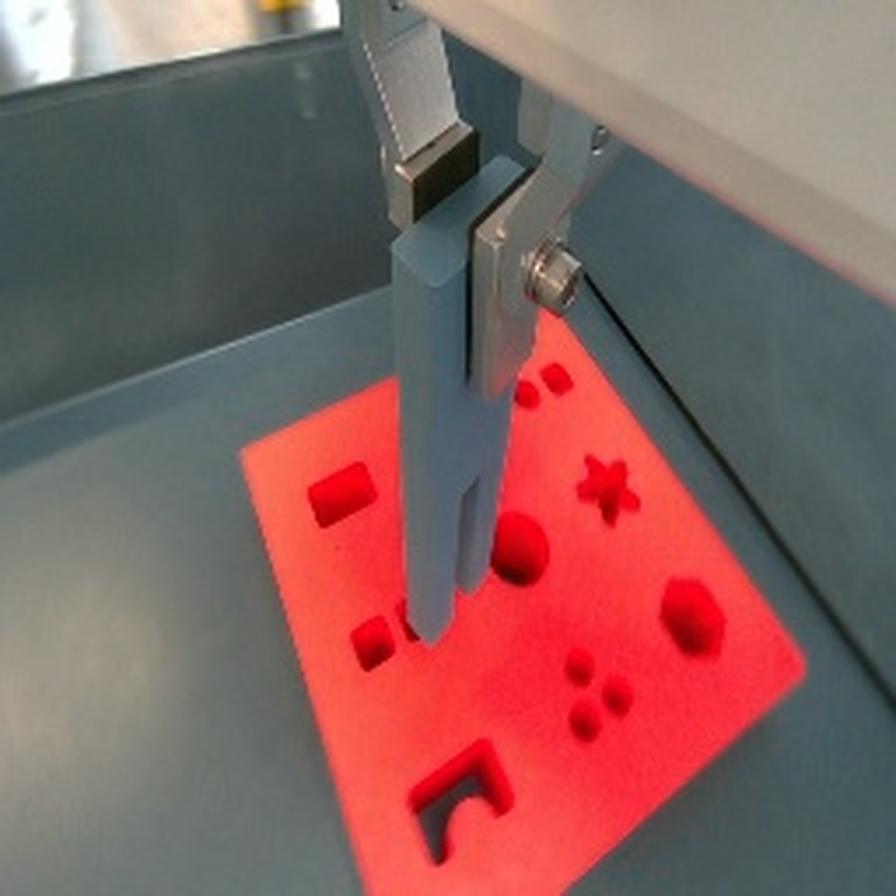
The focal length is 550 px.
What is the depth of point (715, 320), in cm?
40.0
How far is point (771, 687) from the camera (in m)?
0.271
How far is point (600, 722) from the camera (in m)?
0.258
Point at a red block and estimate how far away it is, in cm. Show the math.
Location: (603, 659)
Edges: (312, 699), (719, 539)
Apparent size = √((719 − 312)² + (699 − 539)²) = 437 px
Real size ≈ 23.1 cm
Distance from the camera = focal length × real size ÷ apparent size = 550 × 23.1 ÷ 437 = 29.1 cm
